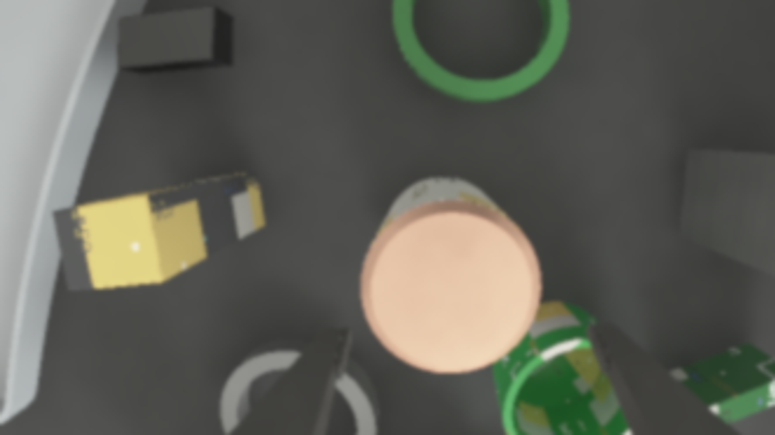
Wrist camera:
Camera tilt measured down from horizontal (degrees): 81
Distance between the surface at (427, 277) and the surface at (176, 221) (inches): 4.0
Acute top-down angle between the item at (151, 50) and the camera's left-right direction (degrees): 1
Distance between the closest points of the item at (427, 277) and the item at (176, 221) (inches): 2.8
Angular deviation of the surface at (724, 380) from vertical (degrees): 0
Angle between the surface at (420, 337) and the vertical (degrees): 90
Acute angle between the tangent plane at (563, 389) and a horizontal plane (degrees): 1
